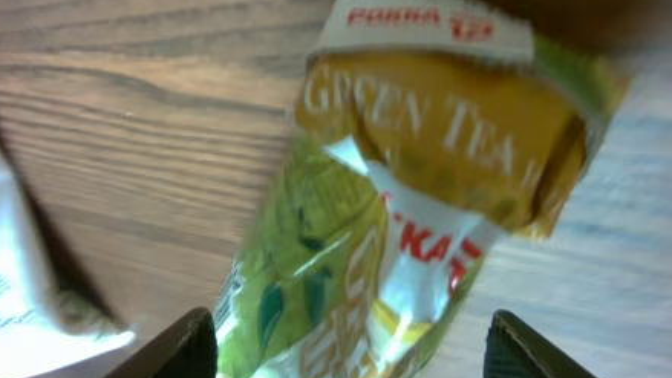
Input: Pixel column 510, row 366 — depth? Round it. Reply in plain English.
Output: The depth of pixel column 510, row 366 is 8 cm.
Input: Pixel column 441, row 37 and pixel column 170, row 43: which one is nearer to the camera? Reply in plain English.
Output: Checking pixel column 441, row 37 against pixel column 170, row 43, the one with less depth is pixel column 441, row 37.
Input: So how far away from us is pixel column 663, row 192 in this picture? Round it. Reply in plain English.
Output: The distance between the lens and pixel column 663, row 192 is 10 cm.
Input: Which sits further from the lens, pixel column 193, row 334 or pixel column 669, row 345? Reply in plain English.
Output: Of the two, pixel column 669, row 345 and pixel column 193, row 334, the farther is pixel column 669, row 345.
